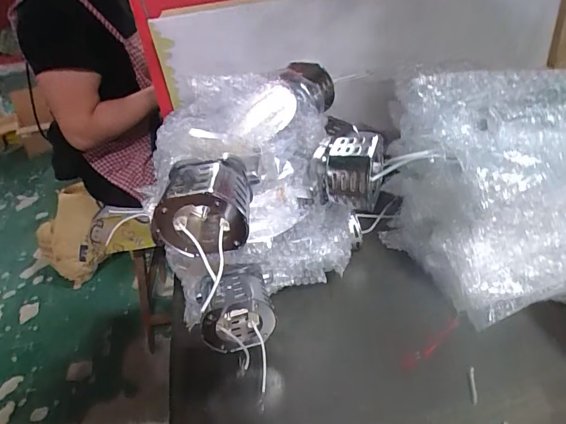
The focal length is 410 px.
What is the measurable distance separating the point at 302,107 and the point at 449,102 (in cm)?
13.2

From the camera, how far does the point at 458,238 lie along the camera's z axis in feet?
1.05

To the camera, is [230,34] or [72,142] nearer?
[230,34]

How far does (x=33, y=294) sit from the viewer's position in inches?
67.57

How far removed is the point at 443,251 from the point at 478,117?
4.44 inches

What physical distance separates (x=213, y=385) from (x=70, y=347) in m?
1.36

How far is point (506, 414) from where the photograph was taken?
275mm

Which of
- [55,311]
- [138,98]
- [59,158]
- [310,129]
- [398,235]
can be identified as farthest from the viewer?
[55,311]

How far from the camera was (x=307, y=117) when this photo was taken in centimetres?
36.9

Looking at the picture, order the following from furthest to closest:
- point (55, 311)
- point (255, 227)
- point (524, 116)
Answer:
point (55, 311) > point (255, 227) > point (524, 116)

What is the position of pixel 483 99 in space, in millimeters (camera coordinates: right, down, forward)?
(133, -75, 273)

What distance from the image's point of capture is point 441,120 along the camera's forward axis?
0.28 metres

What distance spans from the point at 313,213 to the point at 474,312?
151mm

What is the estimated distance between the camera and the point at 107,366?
1.36 meters

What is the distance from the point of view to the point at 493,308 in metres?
0.32

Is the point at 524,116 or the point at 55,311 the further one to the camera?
the point at 55,311

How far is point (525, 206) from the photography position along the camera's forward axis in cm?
26.9

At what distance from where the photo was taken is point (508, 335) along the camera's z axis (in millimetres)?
333

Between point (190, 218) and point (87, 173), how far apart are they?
87.6cm

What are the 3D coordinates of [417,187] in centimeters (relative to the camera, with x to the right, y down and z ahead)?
(12.1, -2.2, 37.0)

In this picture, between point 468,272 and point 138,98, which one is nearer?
point 468,272

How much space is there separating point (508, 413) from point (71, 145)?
1.01 metres

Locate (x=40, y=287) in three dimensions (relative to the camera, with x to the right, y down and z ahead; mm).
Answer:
(-1023, 318, 1735)
